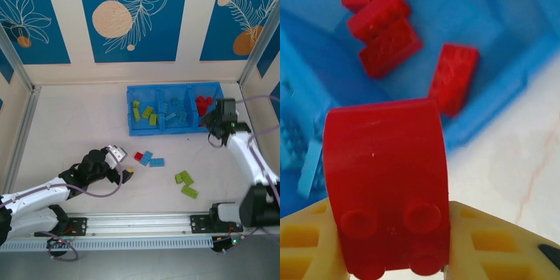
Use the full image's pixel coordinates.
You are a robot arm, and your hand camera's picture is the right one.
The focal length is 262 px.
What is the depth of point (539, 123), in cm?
21.8
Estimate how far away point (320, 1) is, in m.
0.290
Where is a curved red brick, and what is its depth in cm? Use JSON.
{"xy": [384, 181], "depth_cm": 6.5}
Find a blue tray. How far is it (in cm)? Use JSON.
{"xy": [530, 48], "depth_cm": 17.6}
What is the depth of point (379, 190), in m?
0.065
